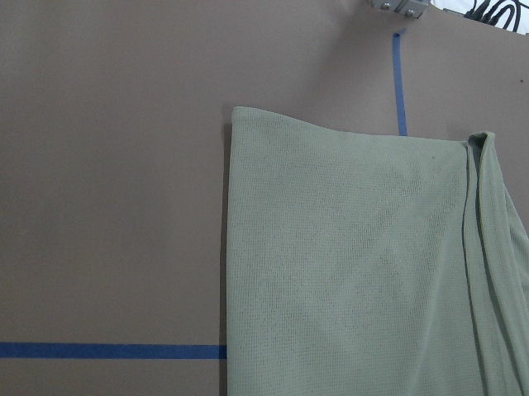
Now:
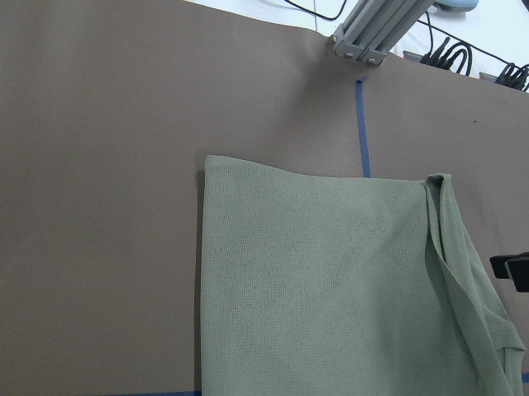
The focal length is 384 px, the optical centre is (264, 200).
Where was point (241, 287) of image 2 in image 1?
[269, 243]
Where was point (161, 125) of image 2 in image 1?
[187, 75]
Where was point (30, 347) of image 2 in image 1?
[56, 293]
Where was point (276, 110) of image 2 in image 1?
[307, 62]
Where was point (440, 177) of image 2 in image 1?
[483, 136]
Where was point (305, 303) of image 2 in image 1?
[335, 262]
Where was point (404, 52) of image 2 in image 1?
[445, 9]
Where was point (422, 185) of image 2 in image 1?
[463, 145]
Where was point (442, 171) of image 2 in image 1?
[485, 129]
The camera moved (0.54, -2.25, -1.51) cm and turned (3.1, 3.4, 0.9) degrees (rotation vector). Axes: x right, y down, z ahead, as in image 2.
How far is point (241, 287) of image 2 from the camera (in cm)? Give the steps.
Same point in image 1: (269, 243)
Lens distortion: small
With the camera's turn undone = (269, 243) rotated by (-3.1, -3.4, -0.9) degrees = (247, 264)
Disparity in y = 264 − 287 = -23 px
Pixels from centre = 264 − 200 = 64 px
Depth = (focal length × move down − pixels from centre × move ahead) ÷ disparity = (384 × (-2.25) − 64 × (-1.51)) ÷ (-23) = (-864 − (-96.64)) ÷ (-23) = -767.36 ÷ (-23) = 33.4 cm
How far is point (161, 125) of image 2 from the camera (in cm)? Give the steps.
Same point in image 1: (187, 75)
Lens distortion: small
With the camera's turn undone = (187, 75) rotated by (-3.1, -3.4, -0.9) degrees = (163, 97)
Disparity in y = 97 − 125 = -28 px
Pixels from centre = 97 − 200 = -103 px
Depth = (focal length × move down − pixels from centre × move ahead) ÷ disparity = (384 × (-2.25) − (-103) × (-1.51)) ÷ (-28) = (-864 − 155.53) ÷ (-28) = -1019.53 ÷ (-28) = 36.4 cm
